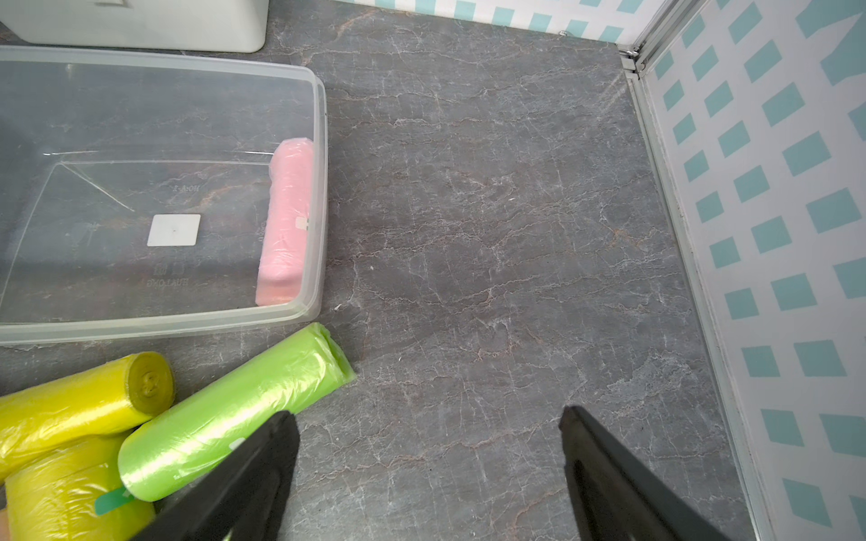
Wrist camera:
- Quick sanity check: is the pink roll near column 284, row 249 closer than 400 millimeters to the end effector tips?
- yes
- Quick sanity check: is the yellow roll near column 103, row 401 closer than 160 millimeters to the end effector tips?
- no
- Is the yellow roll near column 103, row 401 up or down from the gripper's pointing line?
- down
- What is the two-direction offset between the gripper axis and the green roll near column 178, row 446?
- left 166 millimeters, then down 104 millimeters
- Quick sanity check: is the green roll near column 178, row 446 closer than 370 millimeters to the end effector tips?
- yes
